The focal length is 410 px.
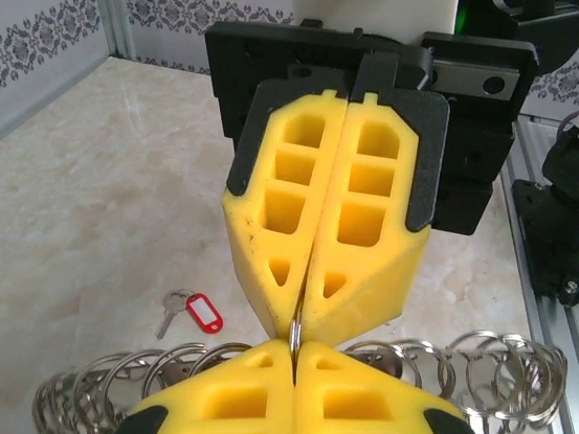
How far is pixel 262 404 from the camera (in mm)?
73

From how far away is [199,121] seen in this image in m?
0.647

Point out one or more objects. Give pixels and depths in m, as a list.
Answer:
- table [68,222]: 0.479 m

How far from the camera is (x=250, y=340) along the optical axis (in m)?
0.391

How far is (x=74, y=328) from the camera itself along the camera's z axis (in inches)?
15.22

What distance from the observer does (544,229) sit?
0.488m

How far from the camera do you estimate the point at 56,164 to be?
21.63 inches

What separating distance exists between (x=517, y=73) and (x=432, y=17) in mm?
30

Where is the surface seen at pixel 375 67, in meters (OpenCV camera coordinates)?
(0.024, -0.041, 0.113)

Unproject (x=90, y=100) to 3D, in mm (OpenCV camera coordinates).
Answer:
(-325, -190, 669)

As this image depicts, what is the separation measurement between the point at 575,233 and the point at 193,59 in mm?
722

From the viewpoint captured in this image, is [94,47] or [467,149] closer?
[467,149]

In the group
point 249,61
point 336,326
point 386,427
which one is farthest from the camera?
point 249,61

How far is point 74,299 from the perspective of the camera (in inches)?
16.09

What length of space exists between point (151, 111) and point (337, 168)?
0.625 meters

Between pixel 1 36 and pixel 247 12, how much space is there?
0.387 metres

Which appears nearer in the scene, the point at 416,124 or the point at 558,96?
the point at 416,124

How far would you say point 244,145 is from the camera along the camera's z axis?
0.107m
